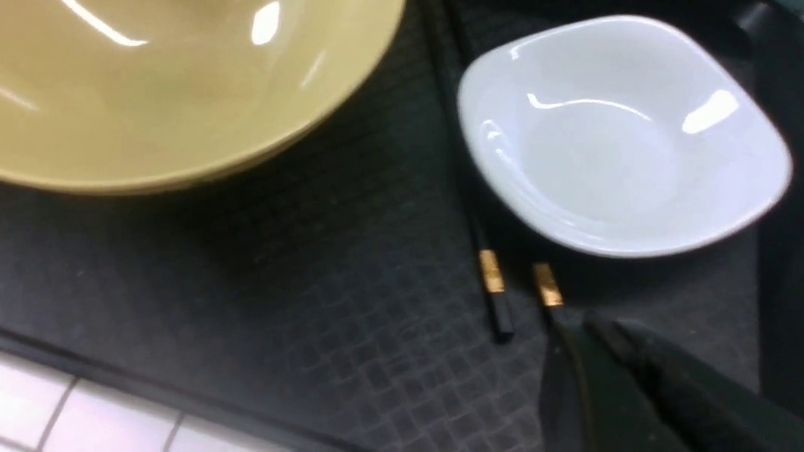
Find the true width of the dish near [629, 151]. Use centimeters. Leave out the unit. 13.0
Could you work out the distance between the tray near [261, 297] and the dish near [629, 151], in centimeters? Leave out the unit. 19.0
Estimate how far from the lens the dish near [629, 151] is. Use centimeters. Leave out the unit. 33.0
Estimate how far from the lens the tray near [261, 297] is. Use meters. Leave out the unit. 0.305
